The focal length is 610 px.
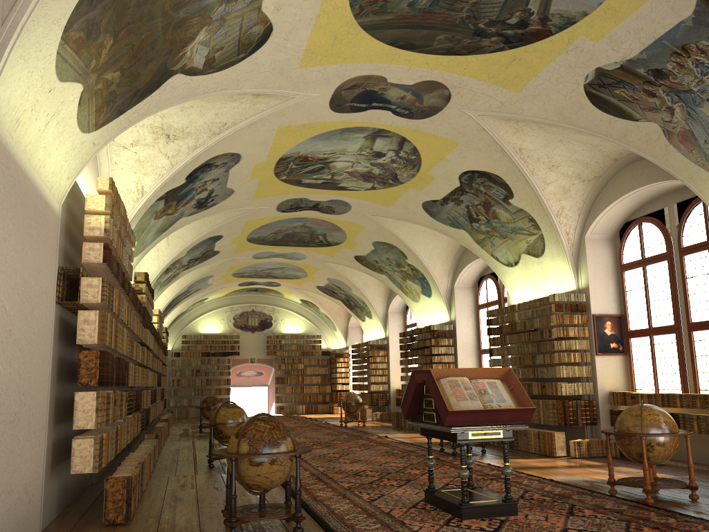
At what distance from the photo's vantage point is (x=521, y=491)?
986 centimetres

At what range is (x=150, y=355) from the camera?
18.5 m

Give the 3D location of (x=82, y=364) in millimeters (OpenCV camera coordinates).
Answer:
(-3681, 1158, 8294)

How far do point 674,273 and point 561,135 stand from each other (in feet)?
13.0

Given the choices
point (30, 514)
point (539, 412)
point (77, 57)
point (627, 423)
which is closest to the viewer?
point (77, 57)

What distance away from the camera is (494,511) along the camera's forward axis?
316 inches

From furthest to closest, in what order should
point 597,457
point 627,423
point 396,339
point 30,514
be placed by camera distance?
1. point 396,339
2. point 597,457
3. point 627,423
4. point 30,514

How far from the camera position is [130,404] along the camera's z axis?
12.4 meters

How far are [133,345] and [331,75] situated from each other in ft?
22.6

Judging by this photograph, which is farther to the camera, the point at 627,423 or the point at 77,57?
the point at 627,423

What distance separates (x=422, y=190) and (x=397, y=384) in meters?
14.6

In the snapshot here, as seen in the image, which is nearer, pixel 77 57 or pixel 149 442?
pixel 77 57

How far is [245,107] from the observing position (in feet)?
38.5

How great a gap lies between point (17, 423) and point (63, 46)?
12.6 feet

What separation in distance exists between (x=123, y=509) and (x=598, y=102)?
10.2 m

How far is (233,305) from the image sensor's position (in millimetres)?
38170

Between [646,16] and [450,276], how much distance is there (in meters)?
14.2

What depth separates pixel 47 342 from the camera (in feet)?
24.8

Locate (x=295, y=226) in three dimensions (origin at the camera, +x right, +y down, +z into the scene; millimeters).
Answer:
(-2137, -1903, 22427)

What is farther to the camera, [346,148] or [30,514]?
[346,148]

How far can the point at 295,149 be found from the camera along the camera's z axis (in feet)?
48.3

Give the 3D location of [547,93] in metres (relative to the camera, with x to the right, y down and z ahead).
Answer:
(3.60, -3.46, 11.47)

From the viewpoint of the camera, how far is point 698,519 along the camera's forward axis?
7690mm
